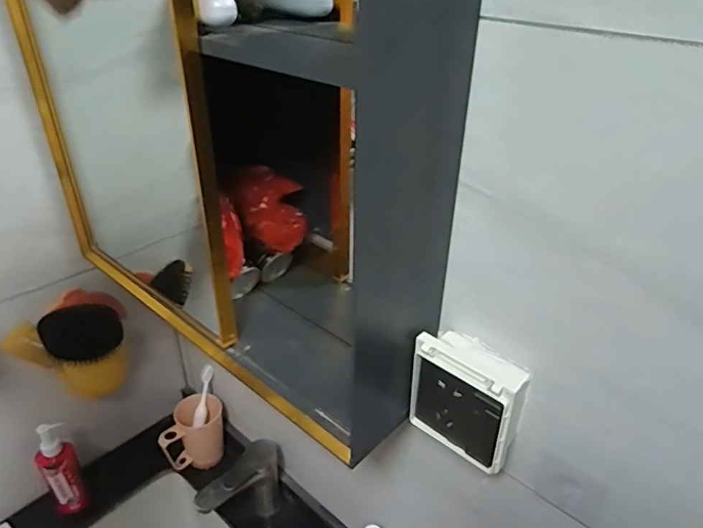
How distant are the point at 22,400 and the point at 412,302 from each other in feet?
2.182

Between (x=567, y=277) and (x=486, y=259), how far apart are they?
0.067m

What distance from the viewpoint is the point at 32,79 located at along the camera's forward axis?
2.182 ft

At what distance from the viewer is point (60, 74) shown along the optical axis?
2.201ft

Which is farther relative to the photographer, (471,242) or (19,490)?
(19,490)

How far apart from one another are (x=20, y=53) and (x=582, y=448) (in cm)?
75.9

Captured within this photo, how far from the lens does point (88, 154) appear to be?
2.466ft

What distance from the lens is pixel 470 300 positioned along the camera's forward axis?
1.544ft

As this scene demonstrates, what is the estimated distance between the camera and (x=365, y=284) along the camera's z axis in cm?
38.4

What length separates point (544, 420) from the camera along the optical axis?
474 mm

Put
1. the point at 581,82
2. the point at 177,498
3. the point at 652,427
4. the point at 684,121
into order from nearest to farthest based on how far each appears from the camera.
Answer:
the point at 684,121 → the point at 581,82 → the point at 652,427 → the point at 177,498

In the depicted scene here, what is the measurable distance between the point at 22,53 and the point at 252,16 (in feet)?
1.091

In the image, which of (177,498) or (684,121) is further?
(177,498)

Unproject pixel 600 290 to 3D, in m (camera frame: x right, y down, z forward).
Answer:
(0.191, 0.021, 0.397)

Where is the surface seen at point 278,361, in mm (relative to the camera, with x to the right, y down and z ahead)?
(-80, 108, 580)

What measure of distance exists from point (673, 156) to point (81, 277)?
0.786m

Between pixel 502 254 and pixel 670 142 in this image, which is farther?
pixel 502 254

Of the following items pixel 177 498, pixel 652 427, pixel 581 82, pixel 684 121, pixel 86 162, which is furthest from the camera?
pixel 177 498

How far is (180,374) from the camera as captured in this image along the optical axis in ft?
3.394

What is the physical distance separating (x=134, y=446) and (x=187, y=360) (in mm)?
179

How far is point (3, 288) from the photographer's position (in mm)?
737

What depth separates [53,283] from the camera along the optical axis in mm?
781

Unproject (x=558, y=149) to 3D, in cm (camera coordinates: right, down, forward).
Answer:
(14.9, -8.2, 37.5)
